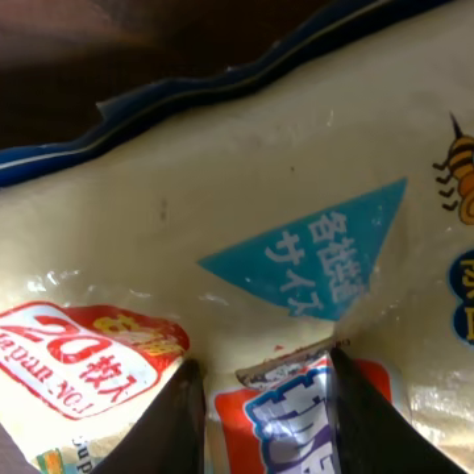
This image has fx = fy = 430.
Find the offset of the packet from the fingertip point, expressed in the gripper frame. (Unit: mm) right by 7 mm, up by 42 mm, forward by 3 mm
